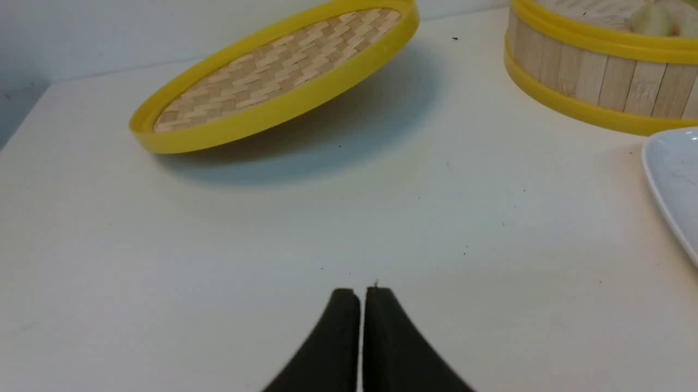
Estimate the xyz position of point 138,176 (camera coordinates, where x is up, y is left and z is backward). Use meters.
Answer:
(0.020, 0.169, -0.393)

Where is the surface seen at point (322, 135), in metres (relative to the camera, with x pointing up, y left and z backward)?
(0.055, 0.025, -0.404)

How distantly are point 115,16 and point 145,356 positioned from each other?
387 millimetres

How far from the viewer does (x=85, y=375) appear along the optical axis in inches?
10.41

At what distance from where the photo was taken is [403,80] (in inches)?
17.90

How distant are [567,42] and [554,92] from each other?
0.138 ft

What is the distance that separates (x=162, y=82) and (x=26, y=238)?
0.217 m

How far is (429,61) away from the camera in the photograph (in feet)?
1.561

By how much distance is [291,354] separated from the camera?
0.259 meters

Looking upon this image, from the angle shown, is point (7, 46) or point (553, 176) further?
point (7, 46)

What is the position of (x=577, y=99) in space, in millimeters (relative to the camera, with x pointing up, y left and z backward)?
(76, -167, -366)

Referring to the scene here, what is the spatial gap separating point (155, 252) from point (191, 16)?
0.300m

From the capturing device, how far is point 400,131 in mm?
396

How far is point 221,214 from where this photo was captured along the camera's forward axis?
0.346m

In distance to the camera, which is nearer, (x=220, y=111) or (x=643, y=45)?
(x=643, y=45)

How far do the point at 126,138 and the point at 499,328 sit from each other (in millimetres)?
351

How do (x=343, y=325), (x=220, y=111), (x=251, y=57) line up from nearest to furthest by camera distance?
1. (x=343, y=325)
2. (x=220, y=111)
3. (x=251, y=57)

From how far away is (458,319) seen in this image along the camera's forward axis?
0.862 ft

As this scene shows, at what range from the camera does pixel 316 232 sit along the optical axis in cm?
32.2

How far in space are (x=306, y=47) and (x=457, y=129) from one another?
0.594 ft

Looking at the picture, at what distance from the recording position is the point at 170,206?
360mm

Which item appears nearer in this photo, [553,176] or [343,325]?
[343,325]

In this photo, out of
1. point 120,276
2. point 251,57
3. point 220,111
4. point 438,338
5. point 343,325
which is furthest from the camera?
point 251,57
